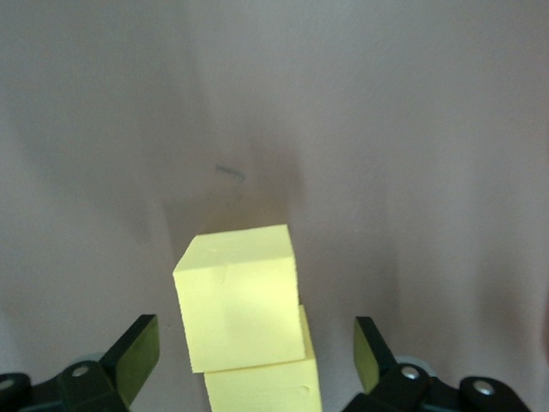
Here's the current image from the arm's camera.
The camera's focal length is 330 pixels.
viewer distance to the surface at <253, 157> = 21 centimeters.
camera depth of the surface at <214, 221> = 22 centimeters.
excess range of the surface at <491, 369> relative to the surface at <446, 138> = 4 centimeters.
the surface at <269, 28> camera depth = 20 centimeters.
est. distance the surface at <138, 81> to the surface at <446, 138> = 20 centimeters.
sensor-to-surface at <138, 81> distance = 20 centimeters.
